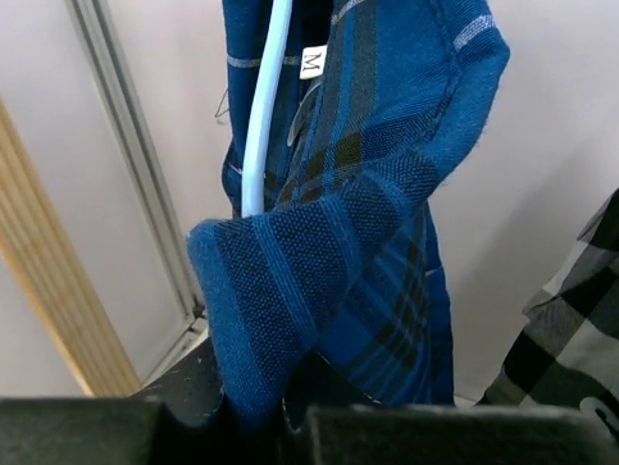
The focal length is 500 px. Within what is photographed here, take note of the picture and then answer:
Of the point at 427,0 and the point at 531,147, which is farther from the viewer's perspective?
the point at 531,147

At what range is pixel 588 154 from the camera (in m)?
0.41

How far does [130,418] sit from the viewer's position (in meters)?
0.03

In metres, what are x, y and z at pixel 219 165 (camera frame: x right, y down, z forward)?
(-0.108, -0.080, 0.597)

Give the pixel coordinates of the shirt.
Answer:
(372, 182)

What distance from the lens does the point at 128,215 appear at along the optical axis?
2.130 ft

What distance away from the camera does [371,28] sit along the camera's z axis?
0.386 ft

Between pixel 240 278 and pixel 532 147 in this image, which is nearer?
pixel 240 278

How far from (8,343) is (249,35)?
51.3 cm

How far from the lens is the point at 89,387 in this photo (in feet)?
1.40

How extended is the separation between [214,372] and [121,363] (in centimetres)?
40.8

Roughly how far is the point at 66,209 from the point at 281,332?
0.55m

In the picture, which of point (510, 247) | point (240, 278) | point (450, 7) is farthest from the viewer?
point (510, 247)

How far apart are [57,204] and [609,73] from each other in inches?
20.94

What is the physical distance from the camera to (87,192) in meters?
0.58

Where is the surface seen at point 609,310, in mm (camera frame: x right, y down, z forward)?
(180, 47, 315)

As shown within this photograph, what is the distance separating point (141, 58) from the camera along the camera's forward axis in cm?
54.8

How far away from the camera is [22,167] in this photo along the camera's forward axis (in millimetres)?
324
